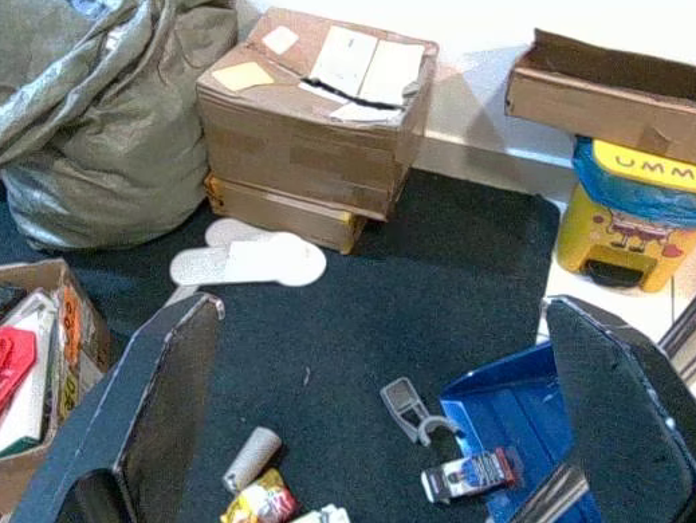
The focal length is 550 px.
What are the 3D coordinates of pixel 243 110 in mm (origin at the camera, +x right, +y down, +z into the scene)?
(-177, -254, 905)

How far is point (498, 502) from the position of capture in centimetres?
78.1

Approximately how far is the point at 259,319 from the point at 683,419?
0.93m

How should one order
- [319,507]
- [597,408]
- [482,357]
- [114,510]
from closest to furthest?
[114,510], [597,408], [319,507], [482,357]

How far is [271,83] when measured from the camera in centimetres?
93.7

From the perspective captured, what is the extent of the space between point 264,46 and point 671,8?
68.7cm

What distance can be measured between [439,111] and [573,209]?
0.33 m

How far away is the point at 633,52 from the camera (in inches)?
33.33

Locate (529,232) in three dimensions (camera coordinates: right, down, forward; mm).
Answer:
(367, -58, 1102)

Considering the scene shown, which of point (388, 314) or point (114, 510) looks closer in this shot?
point (114, 510)

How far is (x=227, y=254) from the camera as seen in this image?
41.48 inches

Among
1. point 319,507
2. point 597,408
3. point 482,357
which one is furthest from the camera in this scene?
point 482,357

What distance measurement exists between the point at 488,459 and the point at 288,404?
31.4 centimetres

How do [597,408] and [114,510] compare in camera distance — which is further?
[597,408]

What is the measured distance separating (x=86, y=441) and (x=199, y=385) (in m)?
0.03

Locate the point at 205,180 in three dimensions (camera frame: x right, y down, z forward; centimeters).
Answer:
(-28.0, -15.8, 105.6)

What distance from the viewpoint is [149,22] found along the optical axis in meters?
0.87

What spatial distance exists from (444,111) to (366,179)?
29.2 cm

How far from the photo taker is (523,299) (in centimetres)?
100.0

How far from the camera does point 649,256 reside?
0.95m

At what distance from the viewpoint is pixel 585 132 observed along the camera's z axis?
0.87 metres

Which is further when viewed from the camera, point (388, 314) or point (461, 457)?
point (388, 314)

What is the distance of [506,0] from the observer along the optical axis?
91.5 cm
